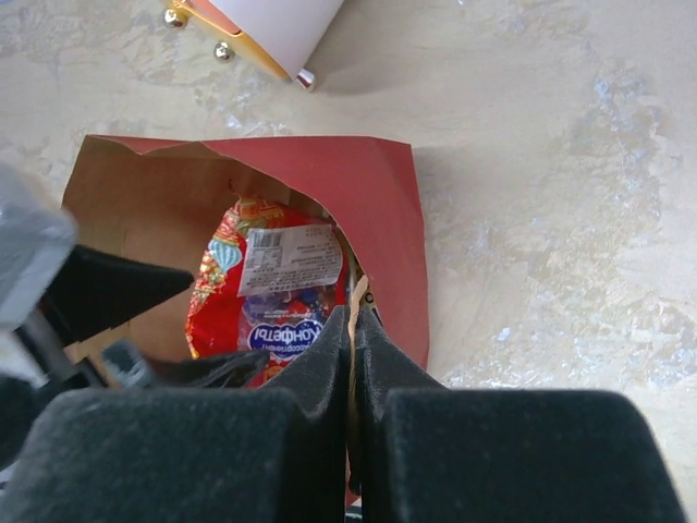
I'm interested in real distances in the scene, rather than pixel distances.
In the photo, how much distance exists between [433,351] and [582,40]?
344mm

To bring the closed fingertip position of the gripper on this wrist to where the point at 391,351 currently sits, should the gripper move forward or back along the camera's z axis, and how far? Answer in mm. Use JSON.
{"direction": "back", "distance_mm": 49}

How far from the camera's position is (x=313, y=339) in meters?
0.377

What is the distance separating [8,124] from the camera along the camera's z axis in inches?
26.37

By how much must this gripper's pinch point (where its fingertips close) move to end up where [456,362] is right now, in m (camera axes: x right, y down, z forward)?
(0.108, 0.085, 0.304)

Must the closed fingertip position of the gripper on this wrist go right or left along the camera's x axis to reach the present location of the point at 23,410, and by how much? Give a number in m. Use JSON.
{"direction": "left", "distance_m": 0.126}

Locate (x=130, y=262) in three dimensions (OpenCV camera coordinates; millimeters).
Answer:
(-133, -3, 251)

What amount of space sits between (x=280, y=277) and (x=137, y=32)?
48.0 cm

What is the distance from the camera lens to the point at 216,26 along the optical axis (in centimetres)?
34.2

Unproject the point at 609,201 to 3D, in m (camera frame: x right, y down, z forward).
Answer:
(0.244, -0.064, 0.407)

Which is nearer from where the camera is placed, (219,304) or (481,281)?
(219,304)

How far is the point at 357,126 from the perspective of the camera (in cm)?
48.7

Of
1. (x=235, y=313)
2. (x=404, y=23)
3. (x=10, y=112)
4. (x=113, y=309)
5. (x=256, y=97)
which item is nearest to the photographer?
(x=113, y=309)

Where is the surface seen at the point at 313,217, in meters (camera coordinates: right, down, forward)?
(-0.035, -0.041, 0.352)

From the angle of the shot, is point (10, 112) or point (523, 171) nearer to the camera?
point (523, 171)

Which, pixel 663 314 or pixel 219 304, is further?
pixel 663 314

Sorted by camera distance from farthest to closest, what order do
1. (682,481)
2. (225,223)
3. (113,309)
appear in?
(682,481)
(225,223)
(113,309)

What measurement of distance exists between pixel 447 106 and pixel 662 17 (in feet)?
0.676

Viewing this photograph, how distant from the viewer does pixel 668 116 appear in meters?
0.391

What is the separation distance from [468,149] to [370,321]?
0.370m

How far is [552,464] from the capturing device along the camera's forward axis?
31 millimetres

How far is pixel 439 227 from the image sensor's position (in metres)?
0.459

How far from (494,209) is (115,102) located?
53.8cm

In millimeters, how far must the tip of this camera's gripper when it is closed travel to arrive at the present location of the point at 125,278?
164

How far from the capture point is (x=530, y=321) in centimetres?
43.0

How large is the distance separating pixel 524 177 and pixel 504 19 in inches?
6.51

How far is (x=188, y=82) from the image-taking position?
560 millimetres
